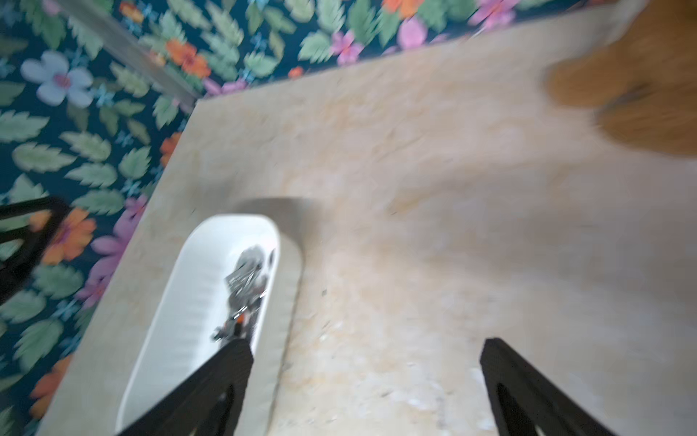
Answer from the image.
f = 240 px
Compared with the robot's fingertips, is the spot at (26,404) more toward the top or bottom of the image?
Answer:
bottom
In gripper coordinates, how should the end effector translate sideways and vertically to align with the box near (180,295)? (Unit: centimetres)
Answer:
left: 22.6 centimetres and down: 14.2 centimetres
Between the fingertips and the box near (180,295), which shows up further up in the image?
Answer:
the box near (180,295)
